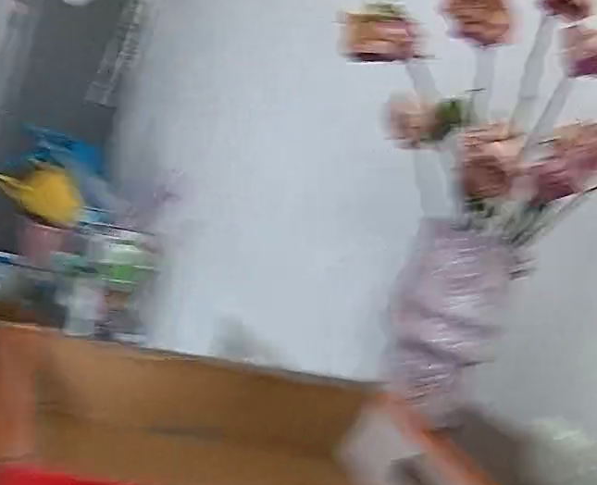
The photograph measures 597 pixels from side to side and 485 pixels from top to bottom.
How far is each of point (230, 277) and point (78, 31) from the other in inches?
68.86

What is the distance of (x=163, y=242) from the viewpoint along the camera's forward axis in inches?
91.26

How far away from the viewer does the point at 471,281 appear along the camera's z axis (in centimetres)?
77.7

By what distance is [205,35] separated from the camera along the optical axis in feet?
7.79

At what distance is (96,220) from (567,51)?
79.96 inches

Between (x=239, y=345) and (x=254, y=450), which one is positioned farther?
(x=239, y=345)

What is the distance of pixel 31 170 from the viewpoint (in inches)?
110.38

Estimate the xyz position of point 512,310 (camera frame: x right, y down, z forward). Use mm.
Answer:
(319, 88, 995)

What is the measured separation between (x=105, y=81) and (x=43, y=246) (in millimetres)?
911

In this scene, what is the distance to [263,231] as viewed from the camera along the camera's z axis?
1.75 m

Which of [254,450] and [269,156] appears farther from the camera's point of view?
[269,156]

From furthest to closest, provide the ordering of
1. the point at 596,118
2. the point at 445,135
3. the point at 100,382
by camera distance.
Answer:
the point at 596,118, the point at 445,135, the point at 100,382

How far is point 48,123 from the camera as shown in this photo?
3013 mm

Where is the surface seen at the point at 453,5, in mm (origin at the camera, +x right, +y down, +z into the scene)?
(156, -234, 636)

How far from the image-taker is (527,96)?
1.05m

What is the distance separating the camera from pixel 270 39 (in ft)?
6.30

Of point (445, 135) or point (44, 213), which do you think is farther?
point (44, 213)

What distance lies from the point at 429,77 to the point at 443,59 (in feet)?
0.15

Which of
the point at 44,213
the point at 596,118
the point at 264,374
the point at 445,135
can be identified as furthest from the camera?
the point at 44,213

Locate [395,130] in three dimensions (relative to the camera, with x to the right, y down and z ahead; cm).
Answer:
(11.8, -13.6, 82.4)

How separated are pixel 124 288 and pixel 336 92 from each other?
1.04 metres

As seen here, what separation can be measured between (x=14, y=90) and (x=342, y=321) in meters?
2.21

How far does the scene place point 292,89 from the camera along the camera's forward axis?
175.9 centimetres
